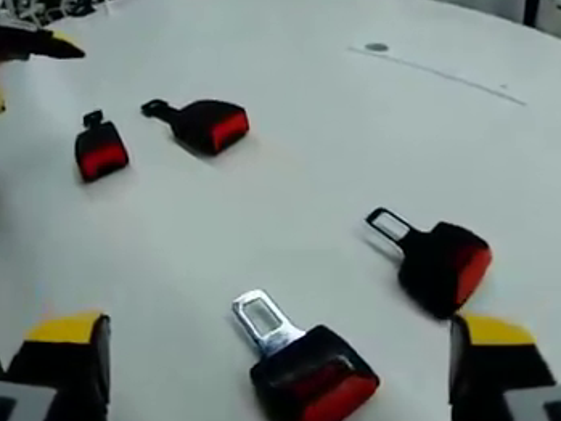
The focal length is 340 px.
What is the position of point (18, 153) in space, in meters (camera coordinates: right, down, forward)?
(-0.334, -0.063, 0.335)

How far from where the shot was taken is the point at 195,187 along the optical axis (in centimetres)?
27.3

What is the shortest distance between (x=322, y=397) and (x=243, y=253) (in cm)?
11.6

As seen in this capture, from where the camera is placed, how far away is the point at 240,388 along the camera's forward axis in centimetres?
16.0

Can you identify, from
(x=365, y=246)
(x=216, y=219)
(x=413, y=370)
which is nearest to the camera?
(x=413, y=370)

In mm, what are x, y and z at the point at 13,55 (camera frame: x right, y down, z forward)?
(-283, -155, 248)

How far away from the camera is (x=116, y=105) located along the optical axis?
0.40 meters

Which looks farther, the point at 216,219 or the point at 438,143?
the point at 438,143

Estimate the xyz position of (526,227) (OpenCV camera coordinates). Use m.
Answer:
(0.193, 0.019, 0.216)

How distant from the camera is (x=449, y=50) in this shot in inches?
19.15

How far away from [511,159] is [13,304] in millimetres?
447

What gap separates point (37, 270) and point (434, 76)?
1.650 feet

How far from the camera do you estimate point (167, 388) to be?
6.24 inches

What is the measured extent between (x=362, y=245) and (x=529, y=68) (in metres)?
0.52

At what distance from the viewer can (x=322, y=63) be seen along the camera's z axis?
447 mm

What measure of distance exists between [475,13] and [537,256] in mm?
875

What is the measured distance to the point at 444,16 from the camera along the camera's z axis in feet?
2.20

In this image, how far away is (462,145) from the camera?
11.54 inches

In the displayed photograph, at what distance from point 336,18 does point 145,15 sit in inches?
24.24

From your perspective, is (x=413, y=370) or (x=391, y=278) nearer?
(x=413, y=370)

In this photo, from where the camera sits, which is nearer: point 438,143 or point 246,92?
point 438,143

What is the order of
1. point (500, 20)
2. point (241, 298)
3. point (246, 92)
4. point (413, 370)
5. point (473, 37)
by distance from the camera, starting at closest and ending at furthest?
point (413, 370) < point (241, 298) < point (246, 92) < point (473, 37) < point (500, 20)

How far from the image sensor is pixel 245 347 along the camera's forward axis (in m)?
0.18
